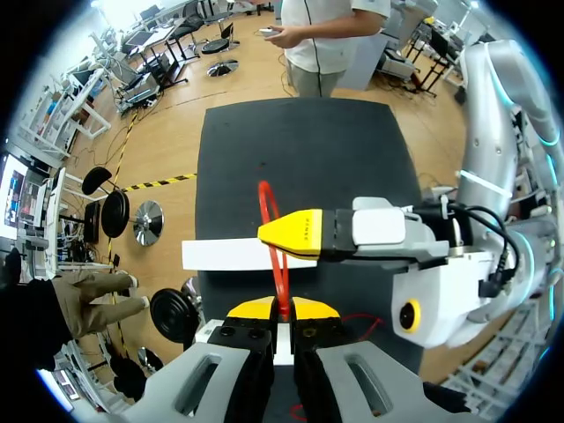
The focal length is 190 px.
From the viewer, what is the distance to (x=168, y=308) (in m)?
0.759

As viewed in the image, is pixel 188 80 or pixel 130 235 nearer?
pixel 130 235

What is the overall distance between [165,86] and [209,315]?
8.202ft

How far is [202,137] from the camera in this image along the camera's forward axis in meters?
0.516

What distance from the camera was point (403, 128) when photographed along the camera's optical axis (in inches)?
56.26

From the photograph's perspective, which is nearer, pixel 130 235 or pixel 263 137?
pixel 263 137

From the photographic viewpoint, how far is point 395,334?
16.27 inches

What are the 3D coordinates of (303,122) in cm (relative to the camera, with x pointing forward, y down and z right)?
(52.5, -29.3, 5.3)

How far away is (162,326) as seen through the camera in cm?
72.7

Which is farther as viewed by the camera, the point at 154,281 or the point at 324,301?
the point at 154,281

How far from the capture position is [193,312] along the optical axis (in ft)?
2.535

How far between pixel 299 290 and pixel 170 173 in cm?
144.5

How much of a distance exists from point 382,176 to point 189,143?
151.3cm

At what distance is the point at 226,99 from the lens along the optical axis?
1445mm

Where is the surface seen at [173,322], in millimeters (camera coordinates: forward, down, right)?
(741, 560, -601)

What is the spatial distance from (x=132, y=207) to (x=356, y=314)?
6.018 feet

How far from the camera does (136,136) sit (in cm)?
141.0

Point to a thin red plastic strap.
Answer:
[265, 202]
